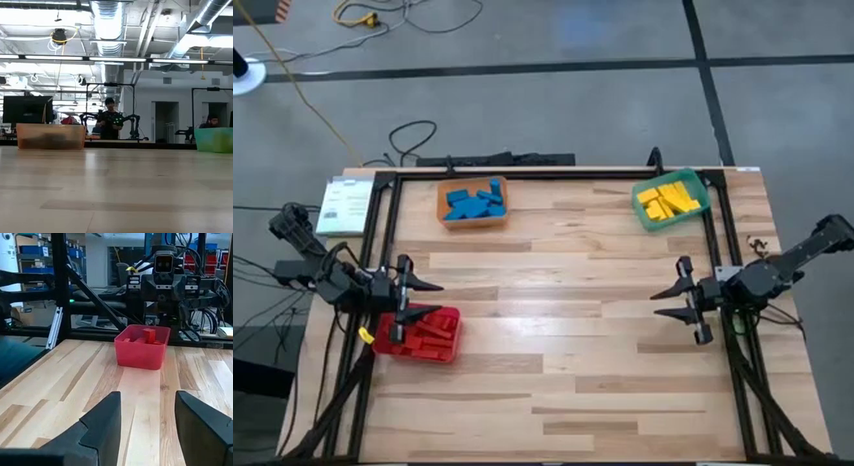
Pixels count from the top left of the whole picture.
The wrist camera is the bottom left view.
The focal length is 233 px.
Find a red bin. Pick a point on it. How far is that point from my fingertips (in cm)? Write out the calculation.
Where the fingertips would meet: at (146, 402), depth ≈ 10.9 cm
Red bin: at (142, 350), depth ≈ 55.5 cm
Ahead = object depth − fingertip depth = 55.5 − 10.9 = 44.6 cm
Right of the fingertips ≈ 3.3 cm
Down from the fingertips ≈ -4.8 cm
Distance = √(ahead² + right² + down²) = √(44.6² + 3.3² + (-4.8)²) = 45.0 cm
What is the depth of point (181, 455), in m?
0.303
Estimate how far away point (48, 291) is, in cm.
74.1
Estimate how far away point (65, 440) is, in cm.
6.3
